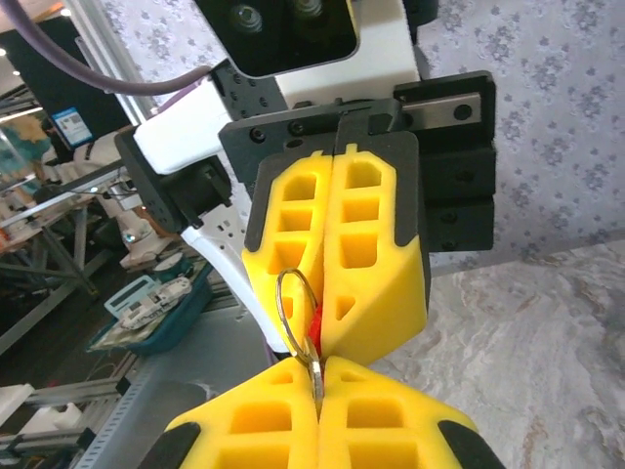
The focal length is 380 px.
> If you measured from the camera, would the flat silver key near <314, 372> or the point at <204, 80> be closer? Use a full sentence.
Looking at the flat silver key near <314, 372> and the point at <204, 80>, what sits nearer the lens is the flat silver key near <314, 372>.
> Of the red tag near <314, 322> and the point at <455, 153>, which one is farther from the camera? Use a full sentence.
Of the point at <455, 153> and the red tag near <314, 322>, the more distant from the viewpoint is the point at <455, 153>.
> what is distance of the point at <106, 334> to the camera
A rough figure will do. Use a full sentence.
The scene depth at the point at <106, 334> is 33 inches.
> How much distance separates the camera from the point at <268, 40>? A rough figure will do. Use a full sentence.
The scene depth at the point at <268, 40> is 4 inches.
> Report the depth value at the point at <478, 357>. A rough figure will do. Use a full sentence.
From the viewpoint of this photo, the point at <478, 357> is 21 inches away.
